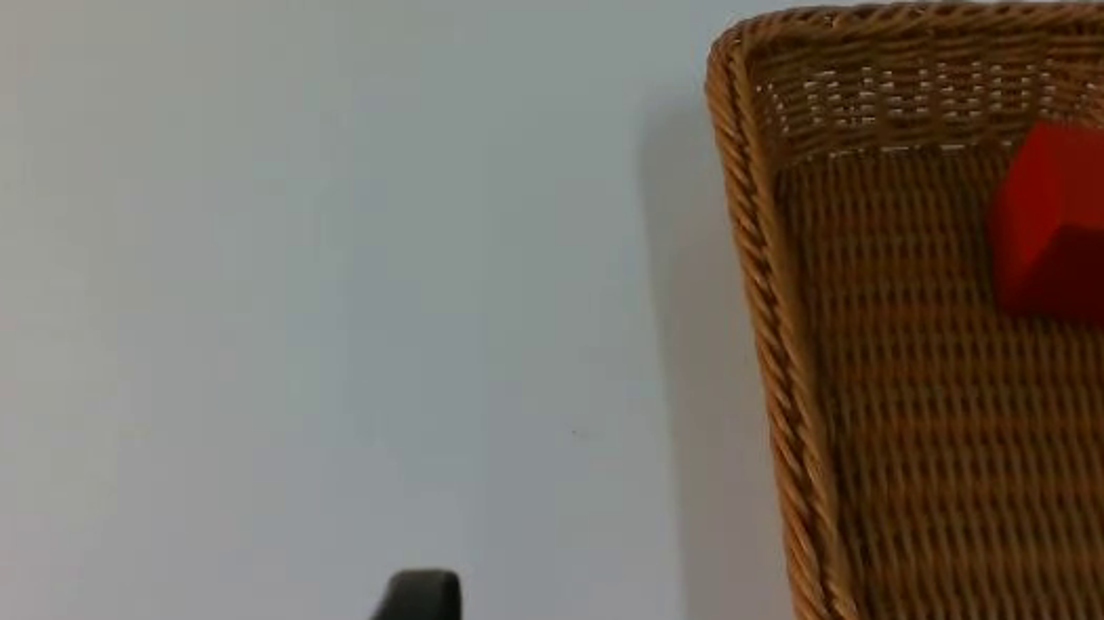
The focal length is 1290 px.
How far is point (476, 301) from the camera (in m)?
0.516
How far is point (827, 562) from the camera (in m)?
0.366
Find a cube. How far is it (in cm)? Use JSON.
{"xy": [1077, 221], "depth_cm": 44.0}
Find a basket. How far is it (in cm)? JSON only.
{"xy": [772, 303], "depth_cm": 42.8}
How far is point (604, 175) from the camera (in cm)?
55.9
